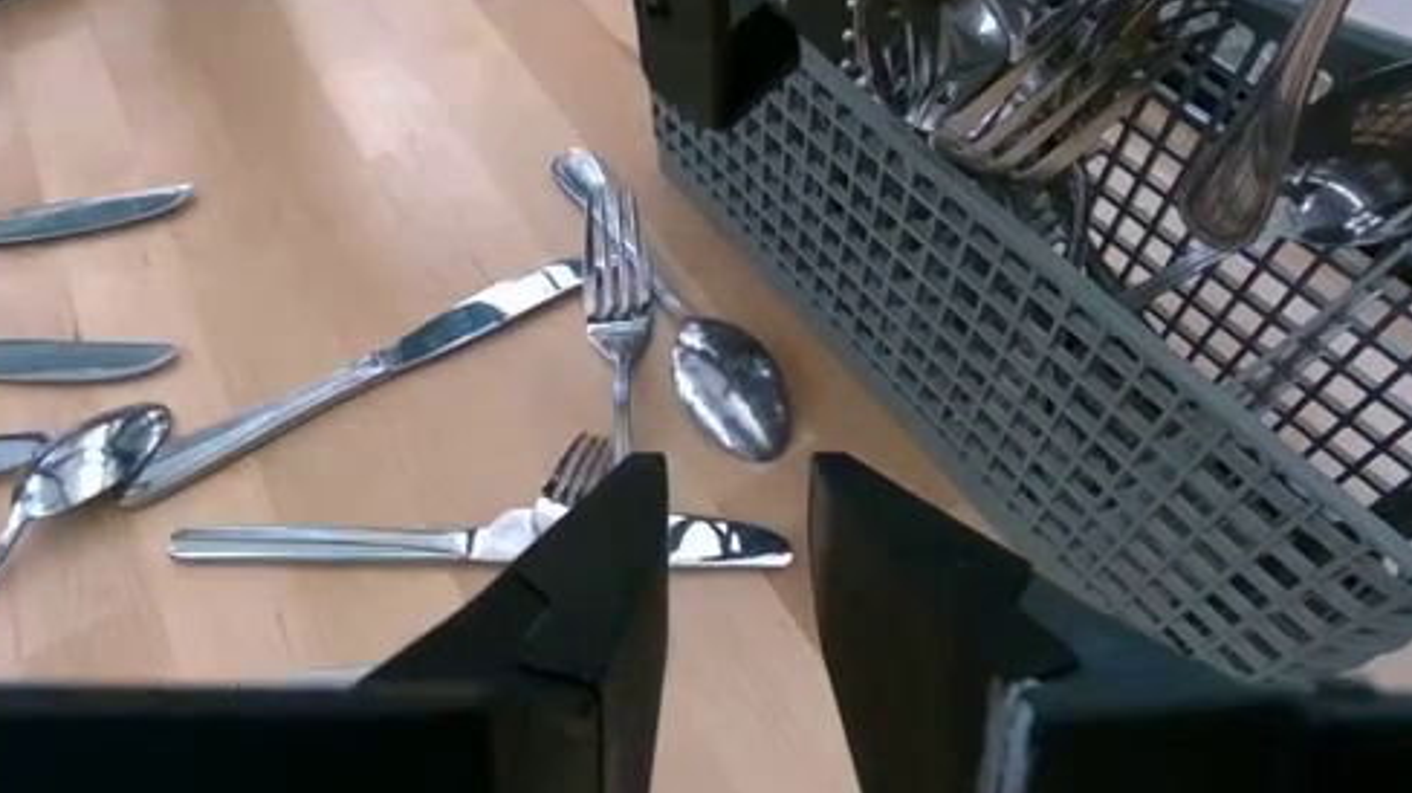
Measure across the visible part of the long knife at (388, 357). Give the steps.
True span ≈ 19.3 cm
Edges: (129, 489), (576, 263)
Span in pixels = √((576 − 129)² + (489 − 263)²) = 501 px
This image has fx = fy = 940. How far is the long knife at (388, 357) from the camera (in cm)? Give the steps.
Depth = focal length × true span ÷ span in pixels = 940 × 19.3 ÷ 501 = 36.2 cm
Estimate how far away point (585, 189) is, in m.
0.427
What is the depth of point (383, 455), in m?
0.357
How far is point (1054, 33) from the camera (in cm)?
22.7
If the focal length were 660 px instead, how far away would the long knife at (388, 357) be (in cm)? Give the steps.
Depth = focal length × true span ÷ span in pixels = 660 × 19.3 ÷ 501 = 25.4 cm
